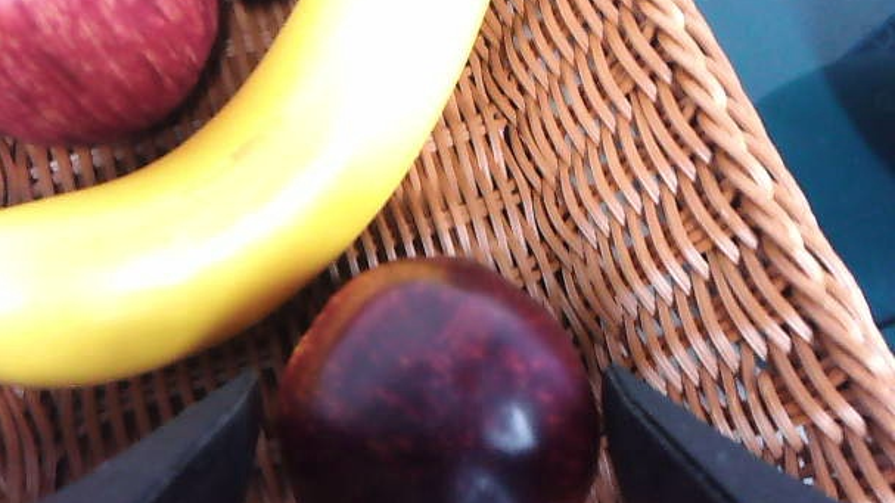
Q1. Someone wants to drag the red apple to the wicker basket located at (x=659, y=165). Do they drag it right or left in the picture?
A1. Right

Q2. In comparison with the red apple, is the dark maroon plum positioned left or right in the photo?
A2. Right

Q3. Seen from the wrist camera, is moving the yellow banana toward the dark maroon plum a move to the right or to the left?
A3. Right

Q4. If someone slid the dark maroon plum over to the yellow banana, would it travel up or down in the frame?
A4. Up

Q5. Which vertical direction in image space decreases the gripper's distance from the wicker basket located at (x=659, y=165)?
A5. Up

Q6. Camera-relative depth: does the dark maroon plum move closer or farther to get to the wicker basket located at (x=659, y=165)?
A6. Farther

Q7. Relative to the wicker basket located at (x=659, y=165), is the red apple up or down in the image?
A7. Up

